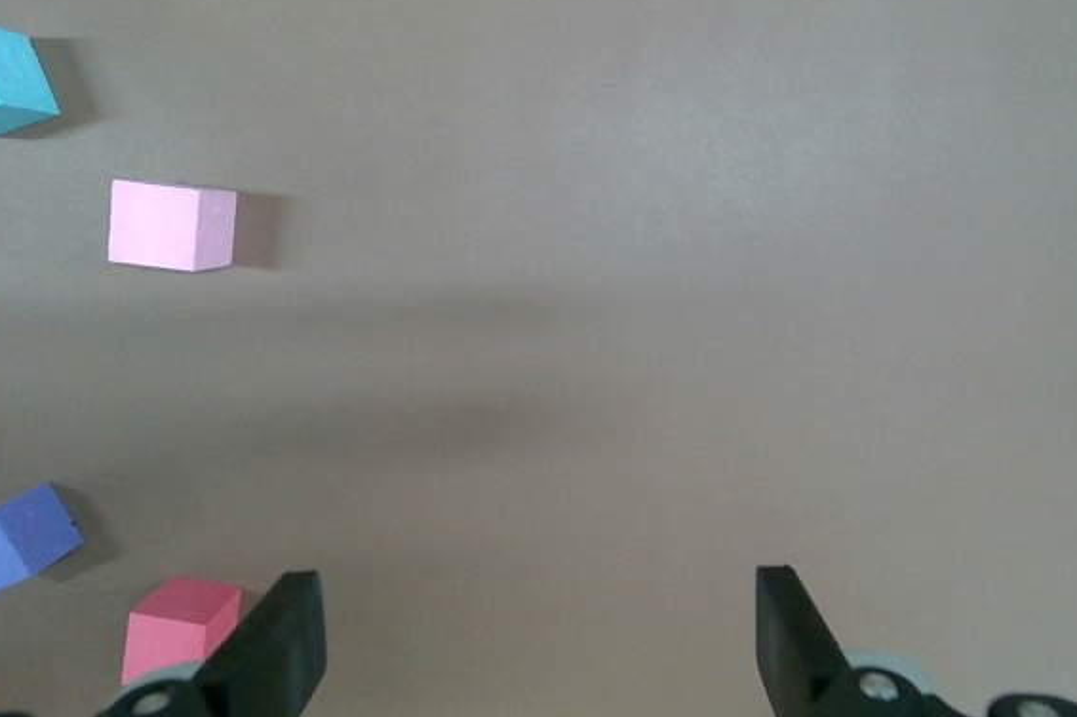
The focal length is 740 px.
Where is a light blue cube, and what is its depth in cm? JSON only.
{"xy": [12, 86], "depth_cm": 51.7}
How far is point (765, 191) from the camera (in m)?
0.572
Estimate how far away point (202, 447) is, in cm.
60.3
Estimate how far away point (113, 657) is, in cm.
63.1
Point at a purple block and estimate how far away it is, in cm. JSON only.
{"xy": [25, 533], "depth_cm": 56.4}
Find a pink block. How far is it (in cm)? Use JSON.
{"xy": [177, 229], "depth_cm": 51.4}
